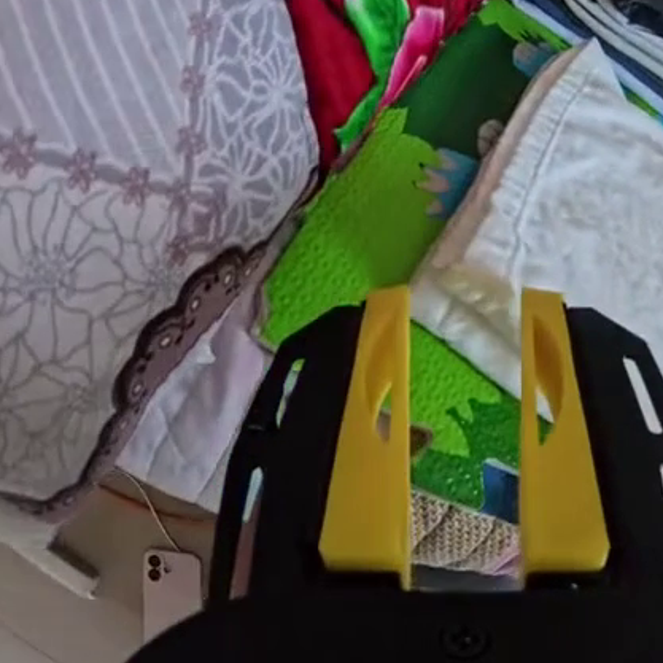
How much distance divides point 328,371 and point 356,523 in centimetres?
3.6

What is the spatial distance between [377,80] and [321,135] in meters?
0.046

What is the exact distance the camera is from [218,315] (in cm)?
17.4

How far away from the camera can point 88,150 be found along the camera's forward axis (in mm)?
100

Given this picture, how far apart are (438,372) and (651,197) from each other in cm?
30.2

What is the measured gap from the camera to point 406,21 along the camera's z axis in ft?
0.629

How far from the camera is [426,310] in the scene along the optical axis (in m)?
0.227

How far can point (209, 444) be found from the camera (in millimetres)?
230

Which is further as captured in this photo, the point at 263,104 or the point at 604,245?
the point at 604,245

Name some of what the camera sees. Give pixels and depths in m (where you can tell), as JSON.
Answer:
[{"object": "colourful play mat", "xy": [344, 253], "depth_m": 0.240}, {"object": "phone", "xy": [172, 587]}]

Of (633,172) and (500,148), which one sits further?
(633,172)

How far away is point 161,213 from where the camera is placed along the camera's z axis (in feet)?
0.397

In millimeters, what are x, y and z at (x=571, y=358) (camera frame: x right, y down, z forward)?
(50, 7, 86)

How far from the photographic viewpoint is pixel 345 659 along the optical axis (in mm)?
49

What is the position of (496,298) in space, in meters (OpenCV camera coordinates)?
(0.079, -0.016, 0.207)

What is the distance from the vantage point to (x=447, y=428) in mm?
228

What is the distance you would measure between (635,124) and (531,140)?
0.195m

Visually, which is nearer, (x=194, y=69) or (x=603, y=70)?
(x=194, y=69)
